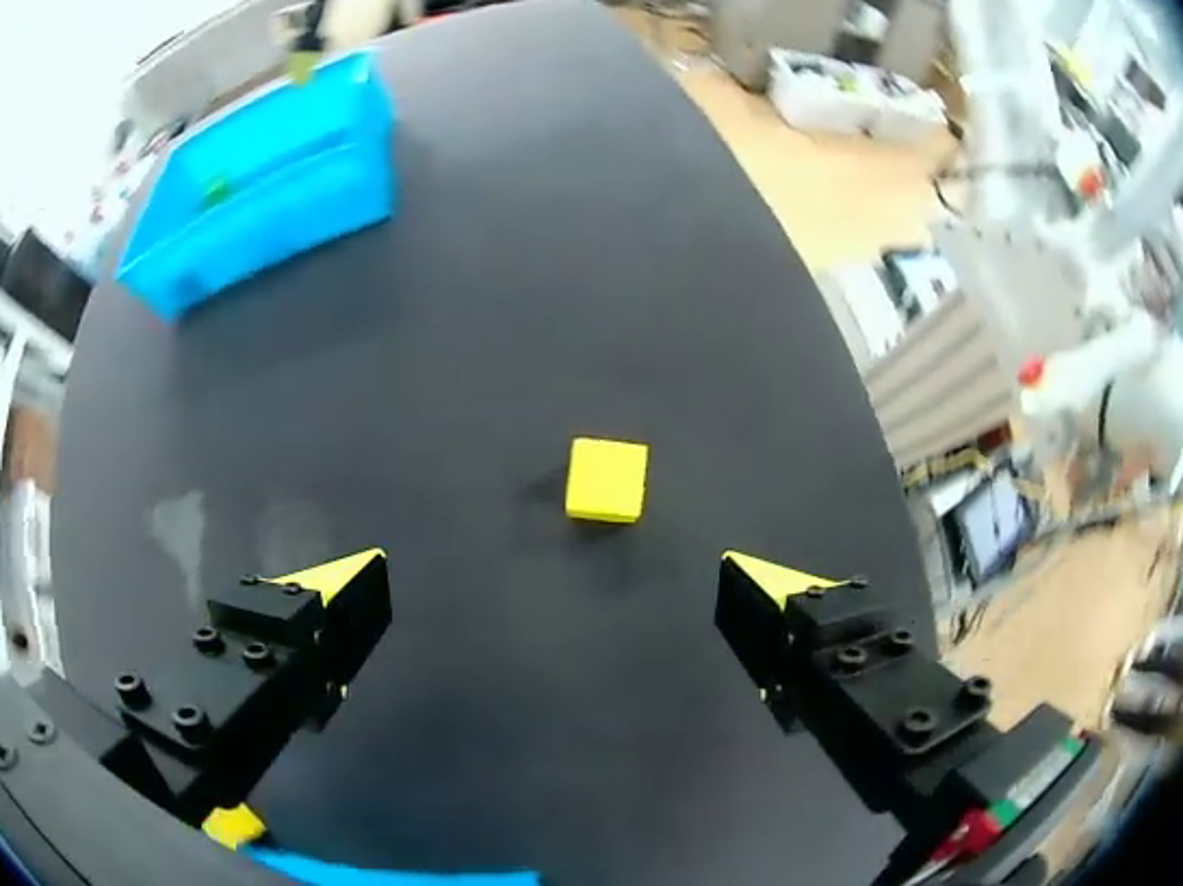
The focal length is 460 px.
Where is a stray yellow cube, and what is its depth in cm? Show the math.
Pixel: (605, 490)
Opposite edges: (602, 521), (611, 440)
Span in pixels = sqrt((611 - 602)^2 + (521 - 440)^2) = 81 px
Real span ≈ 3.4 cm
Depth = focal length * real span / span in pixels = 460 * 3.4 / 81 = 19.3 cm
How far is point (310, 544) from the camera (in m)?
0.208
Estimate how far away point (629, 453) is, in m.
0.187
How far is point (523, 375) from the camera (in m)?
0.235
